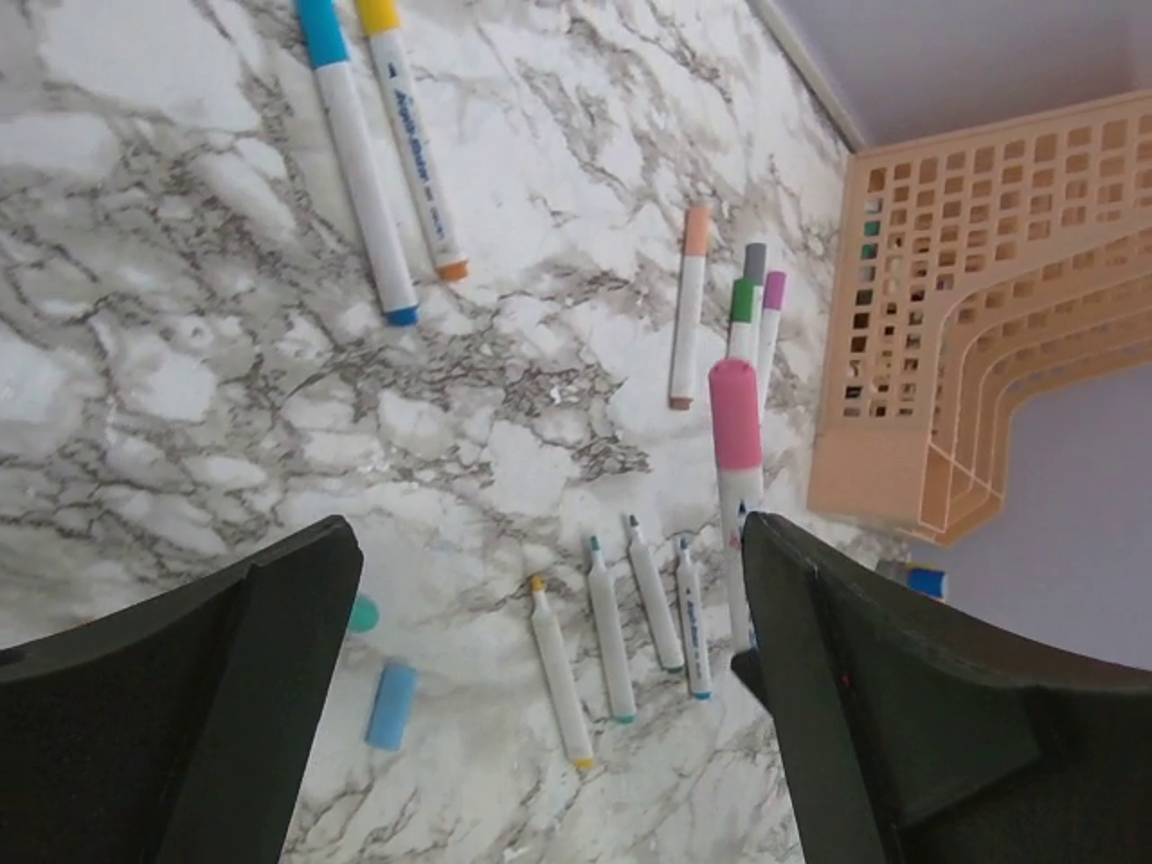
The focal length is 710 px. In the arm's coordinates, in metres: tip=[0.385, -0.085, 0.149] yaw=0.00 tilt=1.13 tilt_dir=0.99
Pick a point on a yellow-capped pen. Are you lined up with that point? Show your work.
Yellow-capped pen: pixel (411, 146)
Where the gripper would land if it went straight down: (254, 492)
Error right in the picture ≈ 0.056 m
Error up in the picture ≈ 0.129 m
Picture right, in the arm's axes = (cos(yaw), sin(yaw)) = (cos(0.00), sin(0.00)) = (1.000, 0.000)
Picture up, in the arm's axes = (-sin(yaw), cos(yaw)) = (0.000, 1.000)
Move = error right · picture right + error up · picture up = 0.056 · (1.000, 0.000) + 0.129 · (0.000, 1.000) = (0.056, 0.129) m
Goal = tip + move = (0.385, -0.085) + (0.056, 0.129) = (0.441, 0.044) m
Length of the move = √(0.056² + 0.129²) = 0.141 m
Lined up (within 0.02 m)? 0.141 ≥ 0.02, so no
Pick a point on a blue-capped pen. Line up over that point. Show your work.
Blue-capped pen: pixel (362, 162)
Where the gripper would land if it went straight down: (254, 492)
Error right in the picture ≈ 0.033 m
Error up in the picture ≈ 0.116 m
Picture right, in the arm's axes = (cos(yaw), sin(yaw)) = (cos(0.00), sin(0.00)) = (1.000, 0.000)
Picture up, in the arm's axes = (-sin(yaw), cos(yaw)) = (0.000, 1.000)
Move = error right · picture right + error up · picture up = 0.033 · (1.000, 0.000) + 0.116 · (0.000, 1.000) = (0.033, 0.116) m
Goal = tip + move = (0.385, -0.085) + (0.033, 0.116) = (0.418, 0.031) m
Length of the move = √(0.033² + 0.116²) = 0.121 m
Lined up before the move (within 0.02 m)? 0.121 ≥ 0.02, so no
